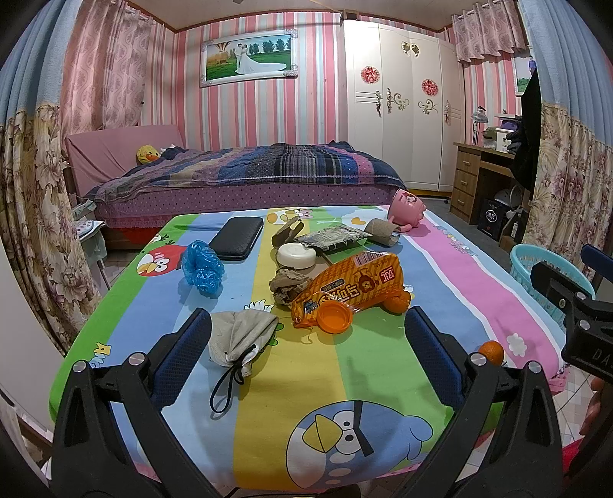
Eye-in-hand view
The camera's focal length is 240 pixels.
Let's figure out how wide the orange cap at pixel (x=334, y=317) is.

4 cm.

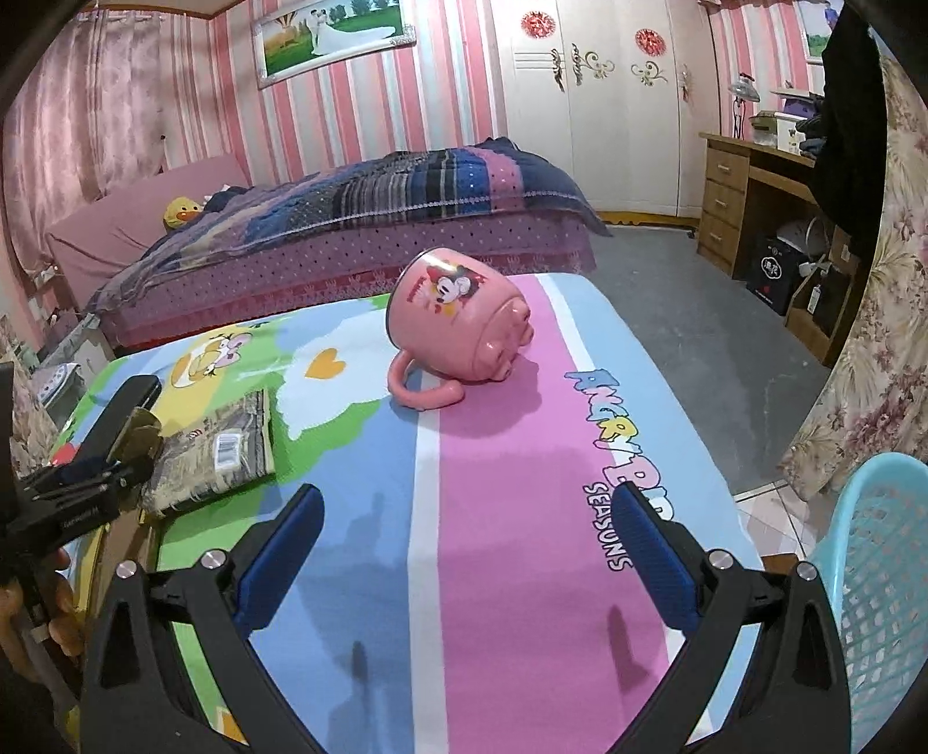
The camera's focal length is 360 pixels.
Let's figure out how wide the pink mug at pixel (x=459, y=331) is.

9 cm.

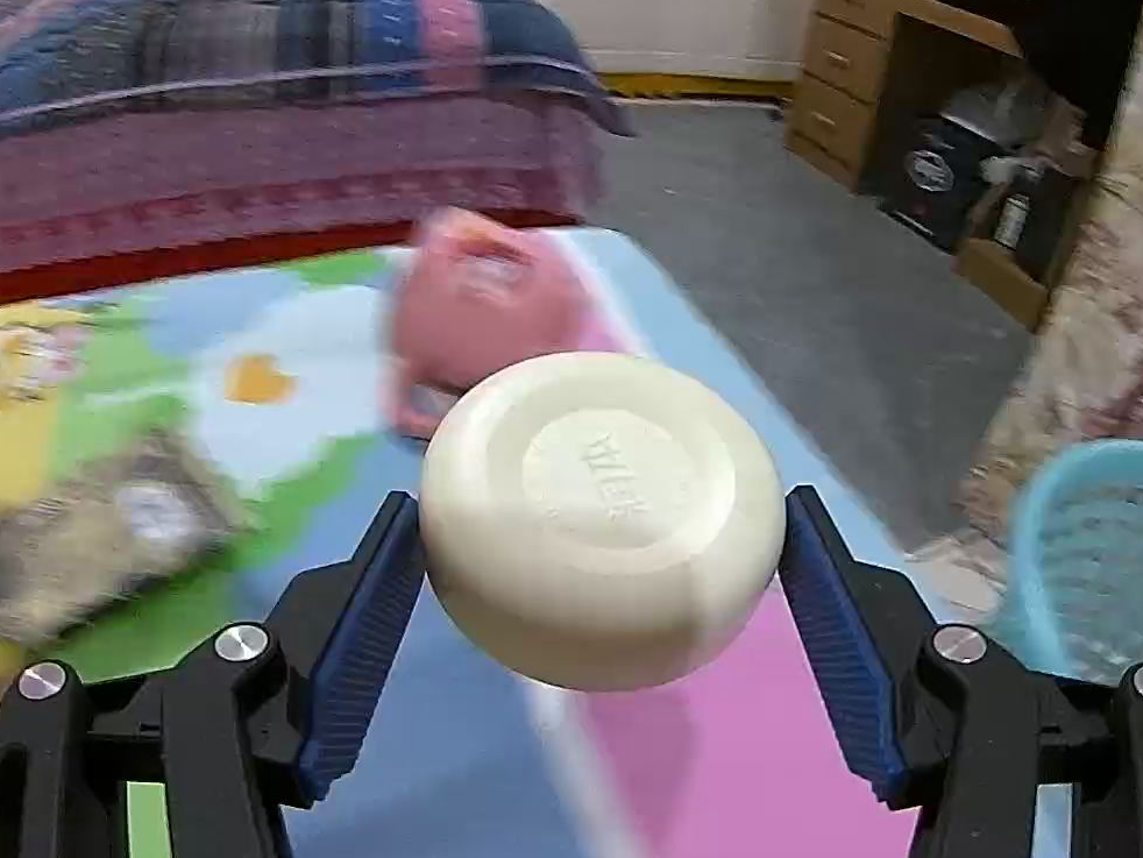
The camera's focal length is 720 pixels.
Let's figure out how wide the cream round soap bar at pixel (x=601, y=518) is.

6 cm.

